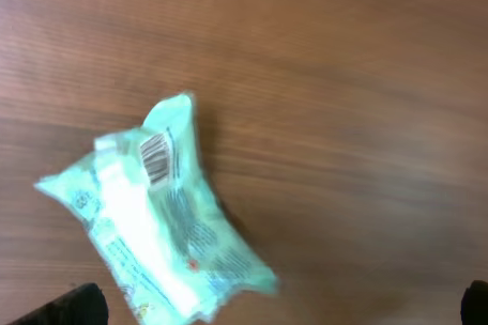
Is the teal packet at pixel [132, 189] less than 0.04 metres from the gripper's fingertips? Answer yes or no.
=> No.
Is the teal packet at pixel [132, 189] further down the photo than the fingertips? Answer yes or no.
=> No.
